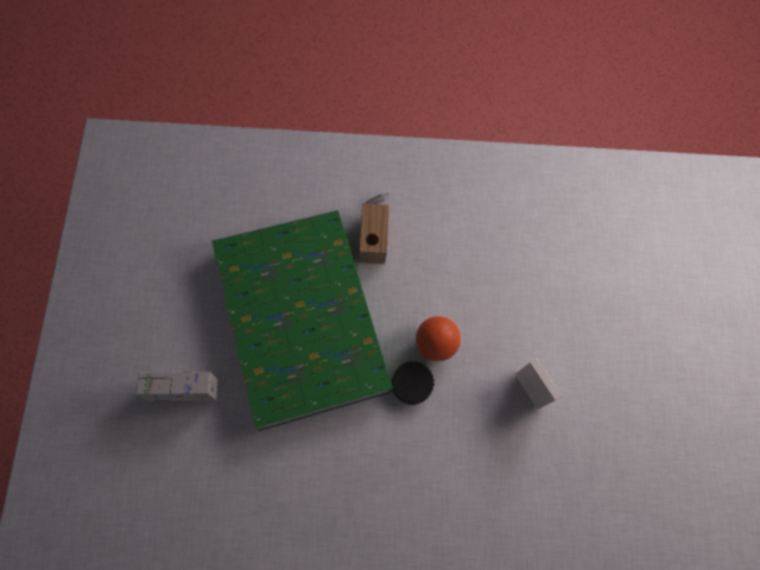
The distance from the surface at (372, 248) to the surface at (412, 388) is 18.3 cm.
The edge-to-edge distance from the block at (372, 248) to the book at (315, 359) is 0.9 cm.
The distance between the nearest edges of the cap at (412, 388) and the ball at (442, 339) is 0.8 cm.
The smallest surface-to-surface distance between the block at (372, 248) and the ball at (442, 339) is 9.7 cm.
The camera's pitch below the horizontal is 70 deg.
